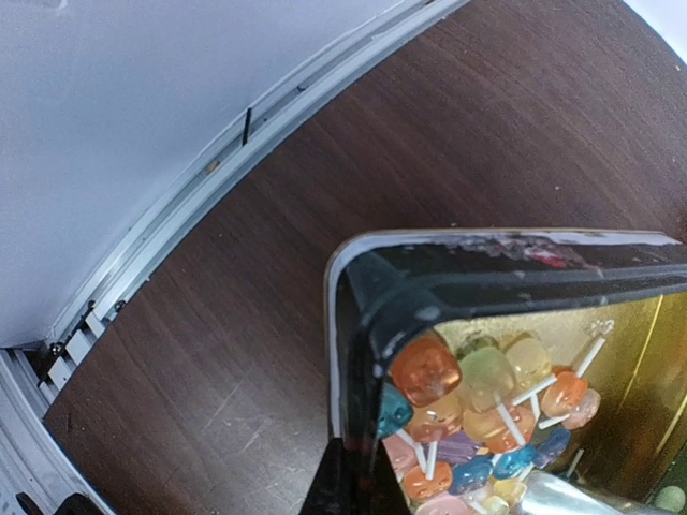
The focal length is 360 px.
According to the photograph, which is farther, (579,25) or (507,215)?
(579,25)

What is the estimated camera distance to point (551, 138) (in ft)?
0.741

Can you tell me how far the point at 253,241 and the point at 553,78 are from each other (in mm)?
263

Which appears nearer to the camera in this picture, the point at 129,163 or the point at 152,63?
the point at 152,63

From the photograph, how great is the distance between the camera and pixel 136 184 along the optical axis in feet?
0.666

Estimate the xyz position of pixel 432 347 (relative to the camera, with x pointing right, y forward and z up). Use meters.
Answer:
(0.025, 0.109, -0.025)

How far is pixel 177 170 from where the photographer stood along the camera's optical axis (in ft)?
0.750

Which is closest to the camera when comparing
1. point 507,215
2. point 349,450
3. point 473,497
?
point 349,450

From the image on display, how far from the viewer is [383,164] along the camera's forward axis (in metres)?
0.215

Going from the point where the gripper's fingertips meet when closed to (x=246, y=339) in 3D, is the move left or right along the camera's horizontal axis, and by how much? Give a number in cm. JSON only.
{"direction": "left", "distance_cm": 6.1}

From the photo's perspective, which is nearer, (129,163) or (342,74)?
(129,163)

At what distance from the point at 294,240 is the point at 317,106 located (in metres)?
0.092

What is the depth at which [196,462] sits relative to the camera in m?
0.183

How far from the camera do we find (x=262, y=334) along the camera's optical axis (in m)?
0.198

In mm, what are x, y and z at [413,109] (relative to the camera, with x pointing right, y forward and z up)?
(41, 223, 105)

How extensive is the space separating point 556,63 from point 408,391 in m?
0.294

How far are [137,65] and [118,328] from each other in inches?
6.07

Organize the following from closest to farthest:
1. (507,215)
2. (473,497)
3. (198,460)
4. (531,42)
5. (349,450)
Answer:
(349,450)
(473,497)
(198,460)
(507,215)
(531,42)

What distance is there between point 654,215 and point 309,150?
27.6cm

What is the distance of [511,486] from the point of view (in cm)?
13.7

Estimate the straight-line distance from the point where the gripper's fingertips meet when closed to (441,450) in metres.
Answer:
0.046

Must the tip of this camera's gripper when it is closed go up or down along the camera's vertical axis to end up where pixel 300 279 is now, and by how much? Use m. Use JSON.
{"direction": "up", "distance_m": 0.047}

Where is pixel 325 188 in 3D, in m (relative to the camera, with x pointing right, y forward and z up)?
(-0.016, 0.211, 0.048)

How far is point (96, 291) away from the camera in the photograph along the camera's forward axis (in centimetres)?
20.0

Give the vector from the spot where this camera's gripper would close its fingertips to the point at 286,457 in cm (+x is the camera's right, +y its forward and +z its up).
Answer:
(-3.9, 9.3, -5.6)

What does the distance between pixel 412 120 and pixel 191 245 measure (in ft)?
0.526

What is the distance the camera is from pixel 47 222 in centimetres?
15.5
